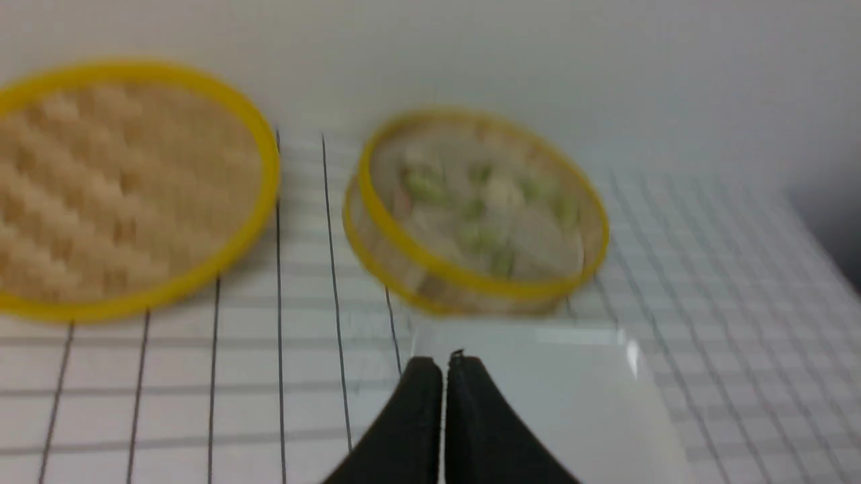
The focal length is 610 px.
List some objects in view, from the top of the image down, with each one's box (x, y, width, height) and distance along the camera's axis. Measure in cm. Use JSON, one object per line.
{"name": "bamboo steamer basket", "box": [0, 60, 280, 263], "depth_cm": 49.4}
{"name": "bamboo steamer basket", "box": [342, 108, 267, 208], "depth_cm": 51.7}
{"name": "white cutting board", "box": [412, 319, 284, 165], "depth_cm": 54.1}

